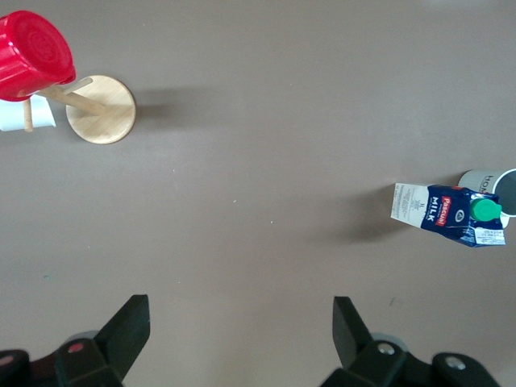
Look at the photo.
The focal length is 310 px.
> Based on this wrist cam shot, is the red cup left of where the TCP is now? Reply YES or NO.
YES
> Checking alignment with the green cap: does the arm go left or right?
right
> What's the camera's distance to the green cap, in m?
0.423
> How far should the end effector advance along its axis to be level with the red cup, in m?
0.153
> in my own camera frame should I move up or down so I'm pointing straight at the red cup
up
